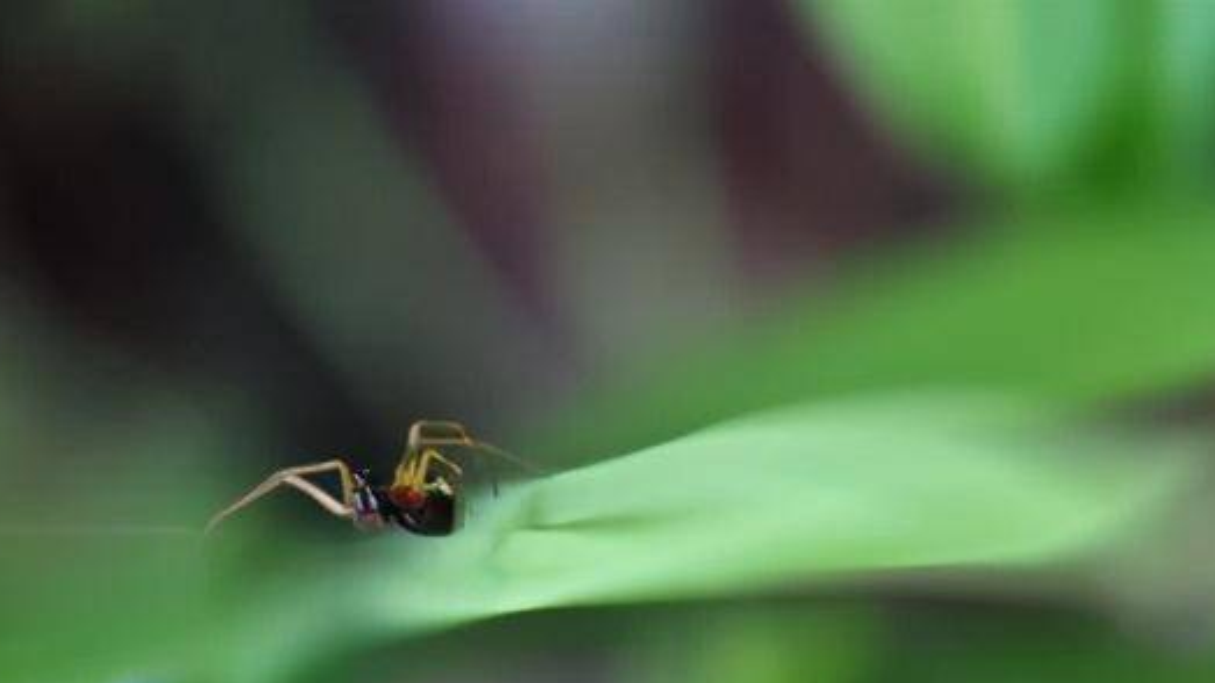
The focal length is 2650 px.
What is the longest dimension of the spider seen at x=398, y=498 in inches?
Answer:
0.6in.
